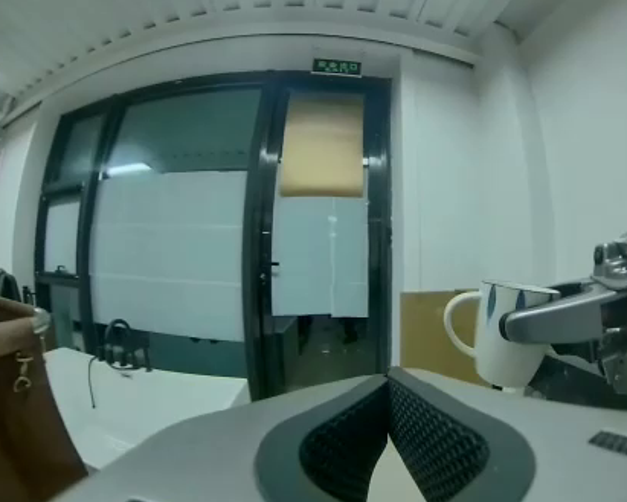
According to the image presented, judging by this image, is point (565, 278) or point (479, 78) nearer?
point (565, 278)

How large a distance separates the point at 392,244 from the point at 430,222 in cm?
30.1

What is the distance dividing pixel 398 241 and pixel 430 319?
49.7 cm

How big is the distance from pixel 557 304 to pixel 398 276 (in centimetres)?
124.6

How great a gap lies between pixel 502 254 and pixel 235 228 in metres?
1.746

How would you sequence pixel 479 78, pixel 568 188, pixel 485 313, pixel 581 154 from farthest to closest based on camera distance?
pixel 479 78 → pixel 568 188 → pixel 581 154 → pixel 485 313

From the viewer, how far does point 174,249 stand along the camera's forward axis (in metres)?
1.716

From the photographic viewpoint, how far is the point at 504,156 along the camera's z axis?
1009 mm

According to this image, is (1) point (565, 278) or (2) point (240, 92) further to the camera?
(2) point (240, 92)

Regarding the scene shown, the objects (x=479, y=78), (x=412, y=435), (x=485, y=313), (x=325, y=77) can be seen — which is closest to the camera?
(x=412, y=435)

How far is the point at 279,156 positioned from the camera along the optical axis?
1.654 m

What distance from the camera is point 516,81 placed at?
87.8 cm

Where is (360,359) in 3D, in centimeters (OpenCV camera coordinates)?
(30.9, 78.4, 154.0)

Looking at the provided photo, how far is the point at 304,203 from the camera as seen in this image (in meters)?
1.623

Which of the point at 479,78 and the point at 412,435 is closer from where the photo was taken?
the point at 412,435

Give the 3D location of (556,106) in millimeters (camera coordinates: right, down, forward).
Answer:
(1273, -877, 702)

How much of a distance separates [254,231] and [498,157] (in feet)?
5.450

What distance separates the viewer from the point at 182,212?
1.727 m

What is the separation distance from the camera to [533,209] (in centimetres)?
81.6

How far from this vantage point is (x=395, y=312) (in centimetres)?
132.7

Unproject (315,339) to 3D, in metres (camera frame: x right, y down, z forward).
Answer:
(-0.008, 0.620, 1.587)

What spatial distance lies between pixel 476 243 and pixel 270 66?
79.91 inches

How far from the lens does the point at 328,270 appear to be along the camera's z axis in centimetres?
158.4
